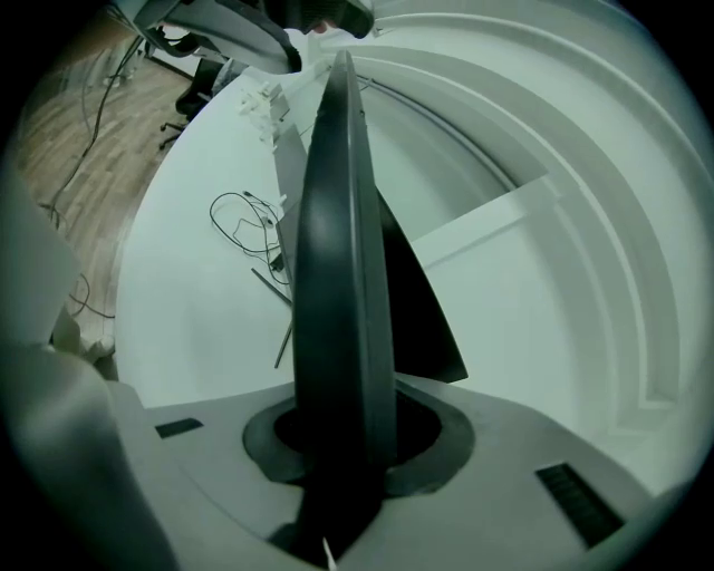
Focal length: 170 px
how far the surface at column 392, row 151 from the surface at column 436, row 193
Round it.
Straight line: 17 inches.
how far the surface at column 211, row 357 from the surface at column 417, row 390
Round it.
Straight line: 19 inches.
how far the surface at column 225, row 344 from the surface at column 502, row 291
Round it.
Straight line: 32 inches.
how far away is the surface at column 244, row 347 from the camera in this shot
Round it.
16 inches from the camera.
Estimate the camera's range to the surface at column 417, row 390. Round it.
Roughly 3 inches from the viewpoint.
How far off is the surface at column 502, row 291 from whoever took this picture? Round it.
Depth: 17 inches.
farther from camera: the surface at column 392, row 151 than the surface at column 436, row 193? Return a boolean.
True
